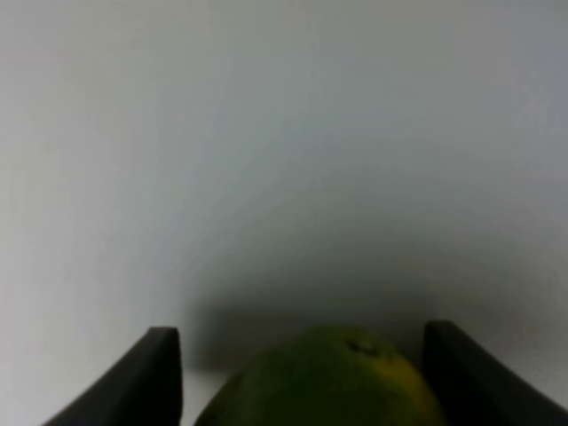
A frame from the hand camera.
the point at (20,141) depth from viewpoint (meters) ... 0.131
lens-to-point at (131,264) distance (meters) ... 0.133
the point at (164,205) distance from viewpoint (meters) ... 0.130
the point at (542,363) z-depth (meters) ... 0.128
